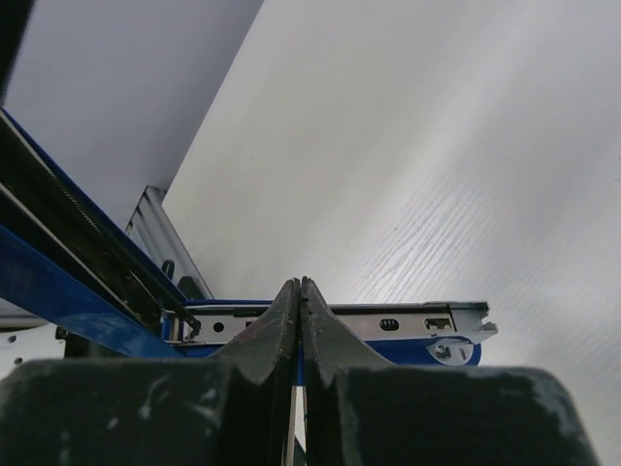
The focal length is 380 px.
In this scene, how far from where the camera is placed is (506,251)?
0.256 meters

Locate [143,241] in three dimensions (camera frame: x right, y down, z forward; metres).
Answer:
(-0.265, 0.008, 0.600)

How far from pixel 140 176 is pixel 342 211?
16.10 inches

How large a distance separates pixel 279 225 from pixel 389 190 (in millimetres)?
132

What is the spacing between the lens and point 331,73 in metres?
0.392

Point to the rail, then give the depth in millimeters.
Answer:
(389, 321), 164 millimeters

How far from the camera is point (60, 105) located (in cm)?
49.4

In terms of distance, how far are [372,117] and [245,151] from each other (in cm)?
18.1

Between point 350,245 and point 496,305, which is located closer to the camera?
point 496,305

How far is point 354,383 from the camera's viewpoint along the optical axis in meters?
0.033

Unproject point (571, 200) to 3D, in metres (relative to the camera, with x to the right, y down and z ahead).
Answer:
(0.163, -0.022, 0.235)

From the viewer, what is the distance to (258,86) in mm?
472

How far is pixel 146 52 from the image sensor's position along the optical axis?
0.511 m

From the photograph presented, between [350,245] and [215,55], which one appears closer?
[350,245]

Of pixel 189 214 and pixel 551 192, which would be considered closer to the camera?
pixel 551 192

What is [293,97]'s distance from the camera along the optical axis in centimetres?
42.5

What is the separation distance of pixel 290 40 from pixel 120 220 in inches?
16.22

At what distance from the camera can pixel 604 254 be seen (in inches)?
8.67
